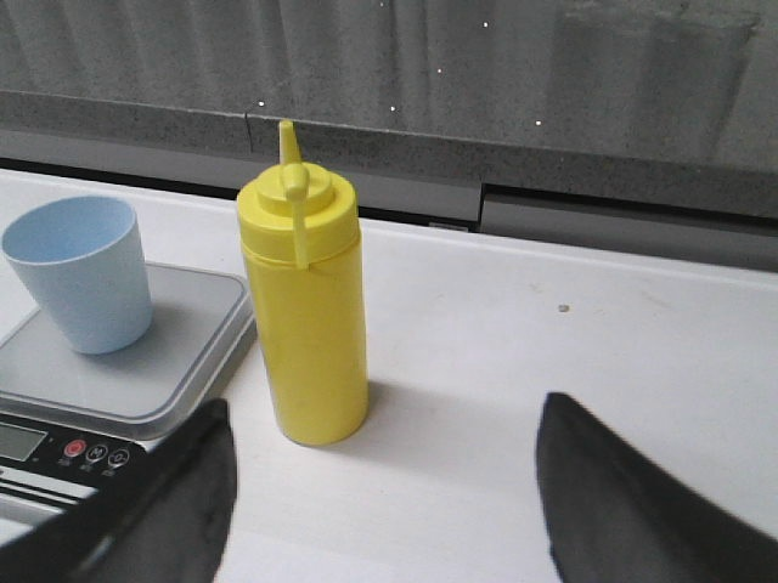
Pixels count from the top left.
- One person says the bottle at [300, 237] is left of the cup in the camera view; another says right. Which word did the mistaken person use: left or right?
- Left.
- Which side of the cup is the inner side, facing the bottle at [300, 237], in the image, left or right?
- Right.
